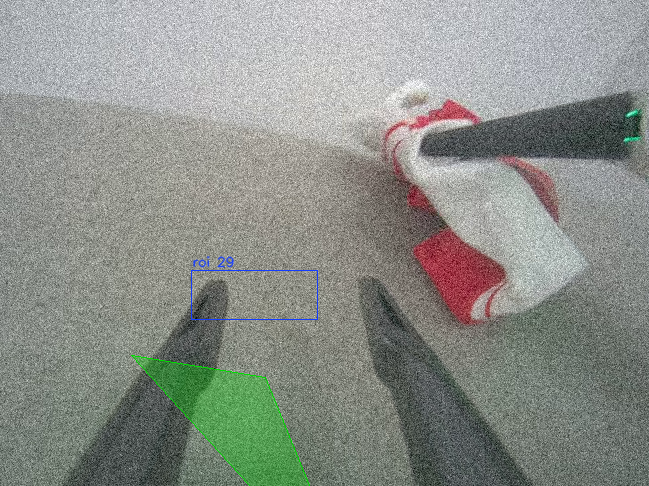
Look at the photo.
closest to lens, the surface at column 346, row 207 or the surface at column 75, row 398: the surface at column 75, row 398
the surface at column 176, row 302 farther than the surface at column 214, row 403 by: 3.0 centimetres
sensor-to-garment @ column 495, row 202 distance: 16.5 centimetres
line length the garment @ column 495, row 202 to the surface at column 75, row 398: 20.5 centimetres
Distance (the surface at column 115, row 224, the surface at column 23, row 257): 5.1 centimetres
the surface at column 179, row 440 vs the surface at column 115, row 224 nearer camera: the surface at column 179, row 440
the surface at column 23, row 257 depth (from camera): 16.3 centimetres
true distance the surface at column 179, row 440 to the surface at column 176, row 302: 11.3 centimetres
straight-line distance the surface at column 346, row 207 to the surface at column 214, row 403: 17.7 centimetres
